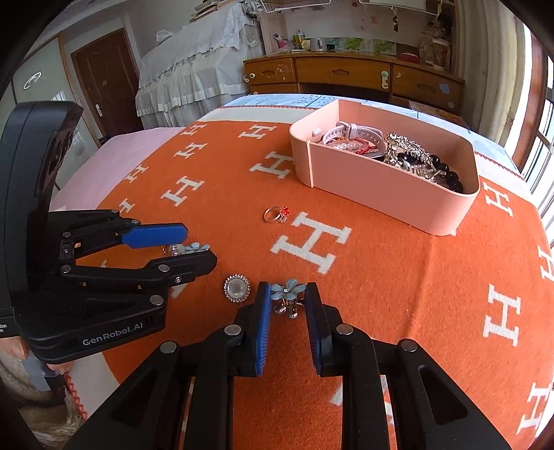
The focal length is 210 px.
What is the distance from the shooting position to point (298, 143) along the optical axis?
165mm

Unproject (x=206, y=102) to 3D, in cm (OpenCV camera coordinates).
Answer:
(-55.4, -94.0, 117.6)

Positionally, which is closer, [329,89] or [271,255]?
[271,255]

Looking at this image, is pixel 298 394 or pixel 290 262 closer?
pixel 298 394

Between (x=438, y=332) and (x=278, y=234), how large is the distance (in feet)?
0.453

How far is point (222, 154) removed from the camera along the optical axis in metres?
0.264

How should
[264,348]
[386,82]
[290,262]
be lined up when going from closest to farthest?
[264,348]
[290,262]
[386,82]

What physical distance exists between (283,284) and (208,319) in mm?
57

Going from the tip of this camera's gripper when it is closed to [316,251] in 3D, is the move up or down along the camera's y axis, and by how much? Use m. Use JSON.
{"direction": "up", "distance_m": 0.027}

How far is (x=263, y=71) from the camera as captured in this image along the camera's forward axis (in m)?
0.935

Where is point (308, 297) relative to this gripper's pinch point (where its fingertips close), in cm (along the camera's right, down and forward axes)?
(1.0, -0.6, -2.3)

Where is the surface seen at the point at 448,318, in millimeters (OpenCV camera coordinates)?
(108, 53, 102)

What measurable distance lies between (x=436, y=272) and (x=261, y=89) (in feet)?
4.377

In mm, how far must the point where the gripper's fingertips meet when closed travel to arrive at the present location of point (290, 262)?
27

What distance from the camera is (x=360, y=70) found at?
0.713 meters

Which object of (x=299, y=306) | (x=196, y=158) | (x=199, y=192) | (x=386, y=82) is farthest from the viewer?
(x=386, y=82)

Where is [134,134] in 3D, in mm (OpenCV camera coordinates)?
(-1002, -686, 1005)

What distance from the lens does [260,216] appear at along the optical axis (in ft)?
0.594

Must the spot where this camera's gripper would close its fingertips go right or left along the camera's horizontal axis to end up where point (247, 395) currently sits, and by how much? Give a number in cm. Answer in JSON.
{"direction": "left", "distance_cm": 2.4}

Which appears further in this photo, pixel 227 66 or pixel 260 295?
pixel 227 66

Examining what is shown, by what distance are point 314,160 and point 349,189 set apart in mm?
38

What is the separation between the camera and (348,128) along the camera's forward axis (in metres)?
0.194

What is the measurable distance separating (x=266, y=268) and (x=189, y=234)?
86 millimetres

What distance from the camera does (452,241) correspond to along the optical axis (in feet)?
0.443

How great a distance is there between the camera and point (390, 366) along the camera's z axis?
0.062 m

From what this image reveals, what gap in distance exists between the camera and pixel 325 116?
0.718 feet

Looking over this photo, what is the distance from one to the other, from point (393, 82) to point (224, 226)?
1011mm
